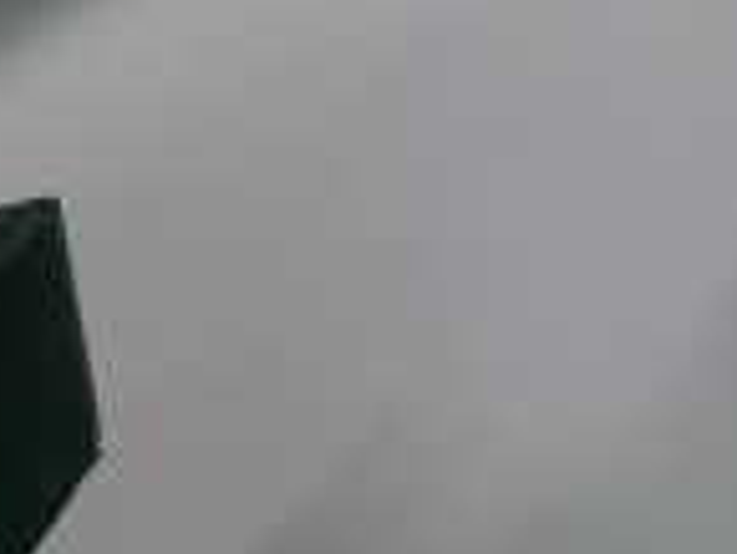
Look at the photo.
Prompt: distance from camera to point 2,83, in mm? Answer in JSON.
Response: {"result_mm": 175}

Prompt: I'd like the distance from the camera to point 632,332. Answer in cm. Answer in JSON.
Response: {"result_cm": 14.4}

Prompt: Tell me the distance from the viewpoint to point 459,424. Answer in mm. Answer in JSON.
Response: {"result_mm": 140}

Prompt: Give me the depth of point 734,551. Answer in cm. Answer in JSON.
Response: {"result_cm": 12.8}

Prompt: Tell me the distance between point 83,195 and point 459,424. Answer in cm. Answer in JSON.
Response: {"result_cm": 6.4}

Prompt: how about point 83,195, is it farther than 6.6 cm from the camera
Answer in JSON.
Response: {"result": true}

